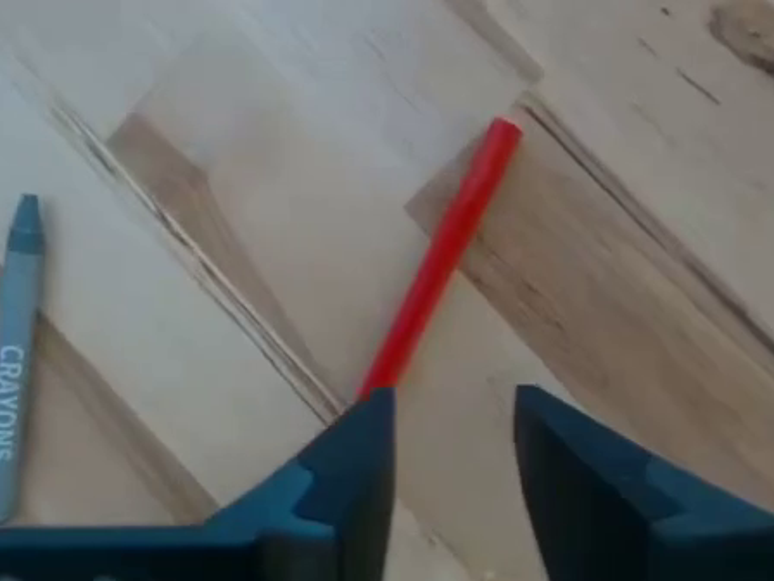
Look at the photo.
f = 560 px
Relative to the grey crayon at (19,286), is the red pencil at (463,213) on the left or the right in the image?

Right

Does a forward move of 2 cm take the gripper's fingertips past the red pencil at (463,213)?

No

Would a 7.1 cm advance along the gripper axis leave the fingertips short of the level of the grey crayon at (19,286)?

No

